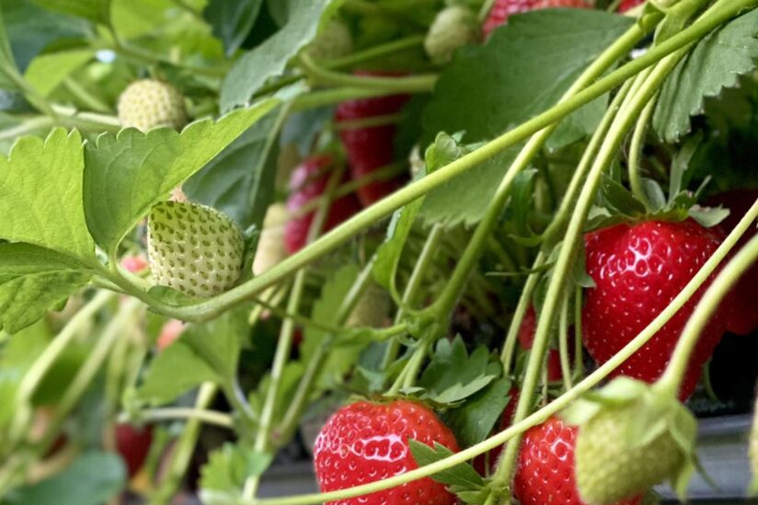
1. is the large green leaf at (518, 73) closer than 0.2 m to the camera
no
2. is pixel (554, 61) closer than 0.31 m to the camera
no
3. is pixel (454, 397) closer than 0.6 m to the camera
yes
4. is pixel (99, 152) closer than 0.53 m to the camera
yes
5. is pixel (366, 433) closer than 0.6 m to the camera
yes
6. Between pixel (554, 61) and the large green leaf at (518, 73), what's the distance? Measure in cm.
approx. 1.0 cm
